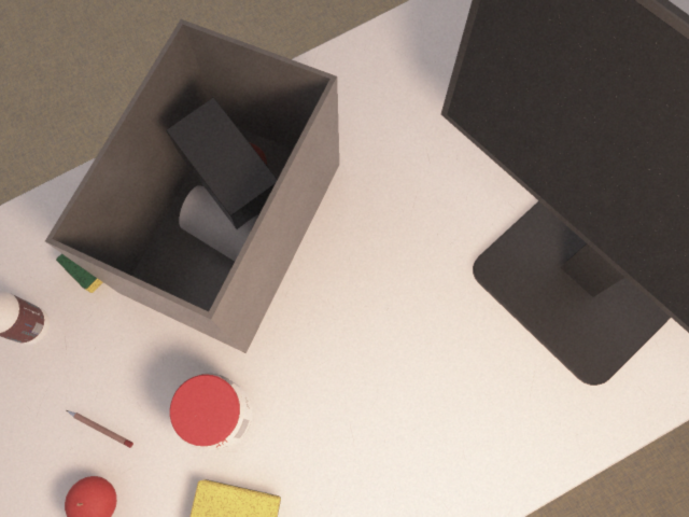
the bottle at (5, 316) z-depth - 723 mm.
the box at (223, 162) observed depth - 701 mm.
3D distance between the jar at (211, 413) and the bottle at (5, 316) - 283 mm.
